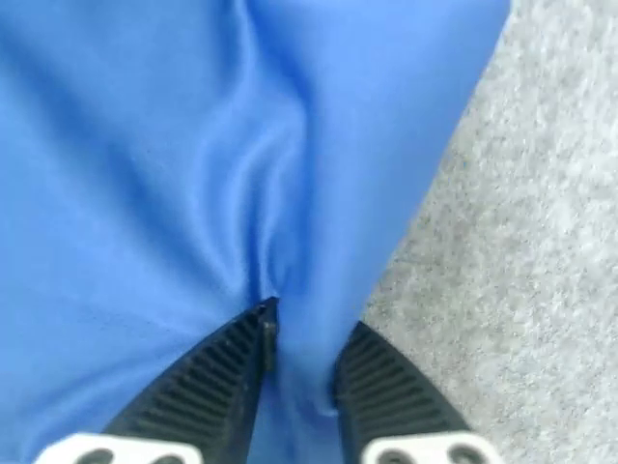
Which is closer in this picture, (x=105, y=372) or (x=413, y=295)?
(x=105, y=372)

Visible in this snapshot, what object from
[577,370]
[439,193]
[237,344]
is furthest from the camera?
[577,370]

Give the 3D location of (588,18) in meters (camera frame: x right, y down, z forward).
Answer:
(0.092, -0.072, 0.147)

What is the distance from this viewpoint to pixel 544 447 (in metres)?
0.213

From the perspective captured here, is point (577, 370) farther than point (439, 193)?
Yes

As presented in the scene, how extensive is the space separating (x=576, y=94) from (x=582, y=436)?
0.168 m

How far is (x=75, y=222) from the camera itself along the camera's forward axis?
0.413 ft

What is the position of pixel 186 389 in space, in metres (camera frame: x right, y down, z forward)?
(-0.027, 0.032, 0.091)

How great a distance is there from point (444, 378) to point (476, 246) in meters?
0.060

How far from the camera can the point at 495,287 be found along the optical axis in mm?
176

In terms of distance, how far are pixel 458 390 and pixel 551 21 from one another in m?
0.146

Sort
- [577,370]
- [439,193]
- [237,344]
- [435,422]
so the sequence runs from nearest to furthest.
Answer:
[435,422] < [237,344] < [439,193] < [577,370]

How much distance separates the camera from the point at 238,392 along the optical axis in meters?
0.092

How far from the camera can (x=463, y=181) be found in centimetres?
15.7

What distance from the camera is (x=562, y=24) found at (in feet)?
0.479

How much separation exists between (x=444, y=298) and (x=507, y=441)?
87 mm

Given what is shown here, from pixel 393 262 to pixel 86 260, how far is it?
0.334 feet

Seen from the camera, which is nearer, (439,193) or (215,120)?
(215,120)

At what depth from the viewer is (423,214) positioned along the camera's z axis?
0.158m

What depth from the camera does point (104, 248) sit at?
12.9 centimetres

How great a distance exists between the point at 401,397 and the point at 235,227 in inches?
2.70

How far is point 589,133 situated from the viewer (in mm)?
162

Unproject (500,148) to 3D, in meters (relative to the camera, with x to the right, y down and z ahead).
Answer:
(0.065, -0.030, 0.156)
